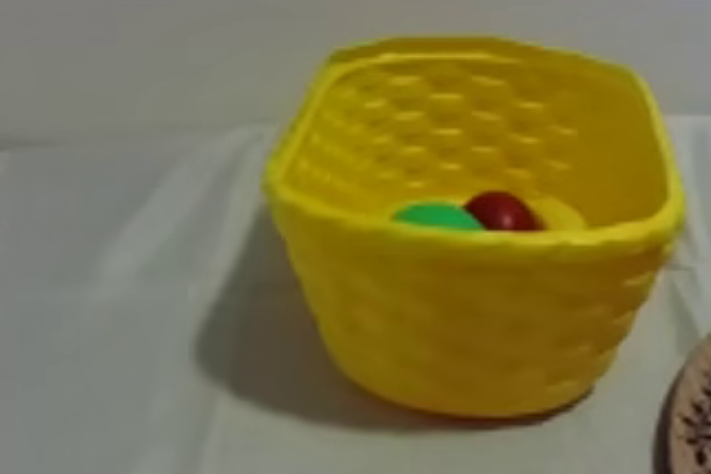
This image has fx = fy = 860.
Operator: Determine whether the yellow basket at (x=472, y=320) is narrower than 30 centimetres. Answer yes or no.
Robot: yes
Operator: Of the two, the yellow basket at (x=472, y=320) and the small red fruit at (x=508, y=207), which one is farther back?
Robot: the small red fruit
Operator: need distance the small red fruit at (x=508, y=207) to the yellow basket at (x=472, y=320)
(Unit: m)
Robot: ~0.138 metres
